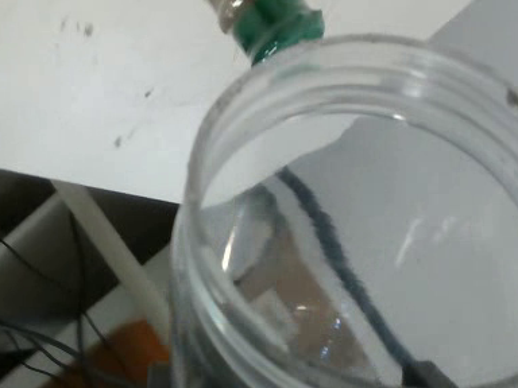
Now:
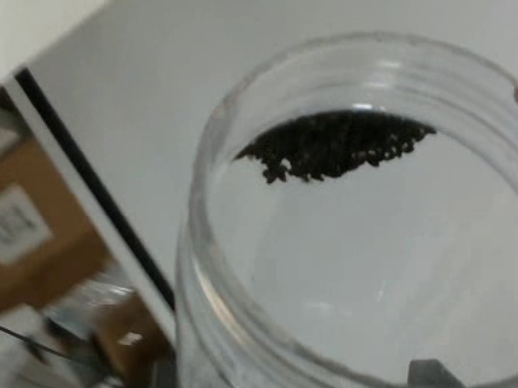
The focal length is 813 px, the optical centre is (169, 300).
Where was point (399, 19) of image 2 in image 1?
out of view
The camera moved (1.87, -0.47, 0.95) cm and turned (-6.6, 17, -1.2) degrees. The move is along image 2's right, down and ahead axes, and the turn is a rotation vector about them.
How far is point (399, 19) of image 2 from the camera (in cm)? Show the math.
In image 1: out of view, so can't triangulate
Estimated depth ≈ 92.2 cm
